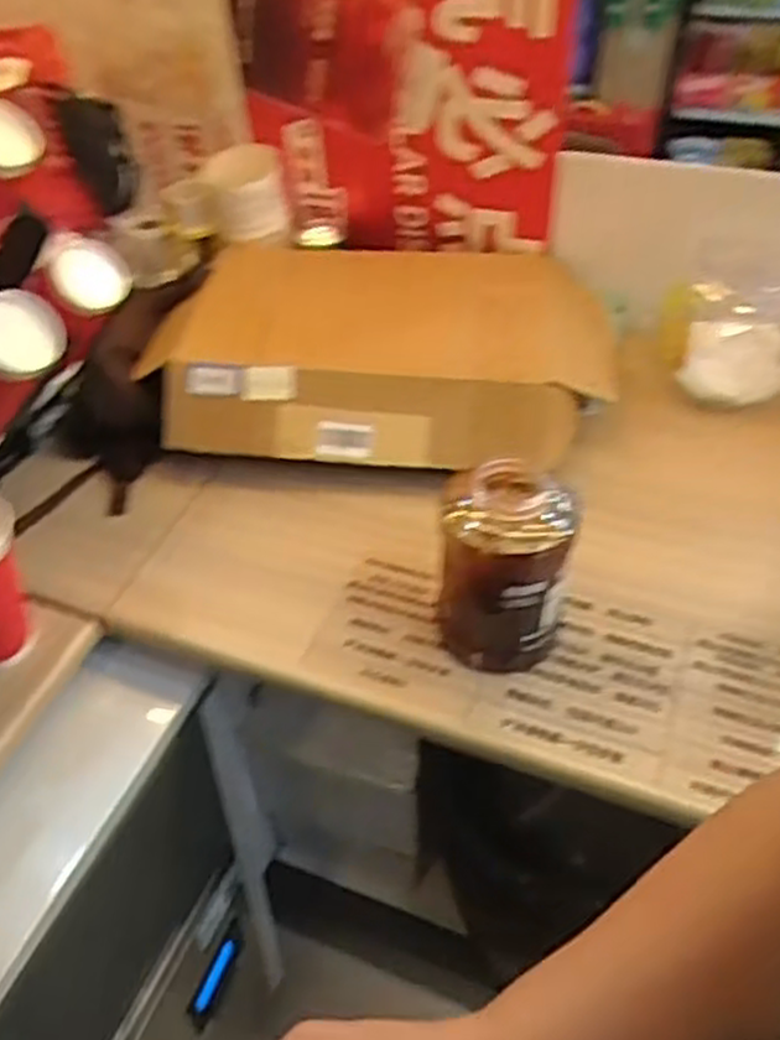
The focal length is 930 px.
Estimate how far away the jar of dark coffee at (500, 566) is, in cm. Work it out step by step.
Endpoints: (518, 460), (475, 670)
Physical size ~ 16.3 cm
Apparent size = sqrt((518 - 475)**2 + (670 - 460)**2) = 214 px
Depth = focal length * physical size / apparent size = 930 * 16.3 / 214 = 70.8 cm
